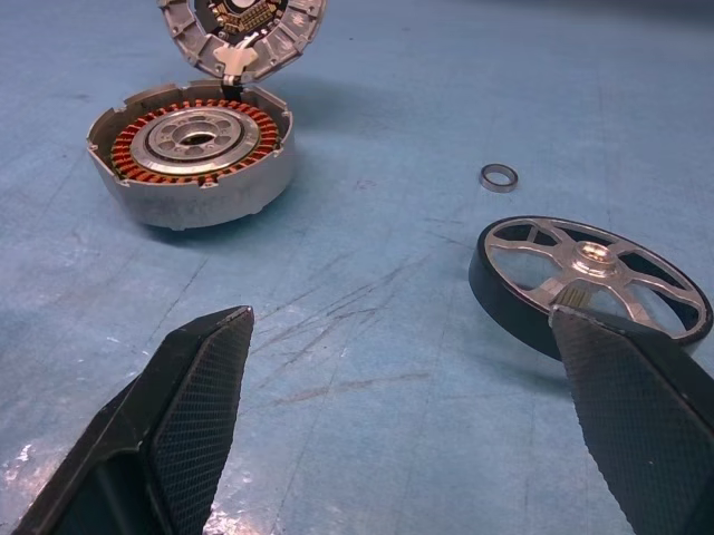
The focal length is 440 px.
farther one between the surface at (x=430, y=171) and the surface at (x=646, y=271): The surface at (x=430, y=171).
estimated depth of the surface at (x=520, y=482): 147 mm.
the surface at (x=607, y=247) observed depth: 201 mm.
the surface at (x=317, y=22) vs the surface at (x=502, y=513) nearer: The surface at (x=502, y=513).
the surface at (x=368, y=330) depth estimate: 184 mm.
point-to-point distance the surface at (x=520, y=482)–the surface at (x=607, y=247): 115 mm.
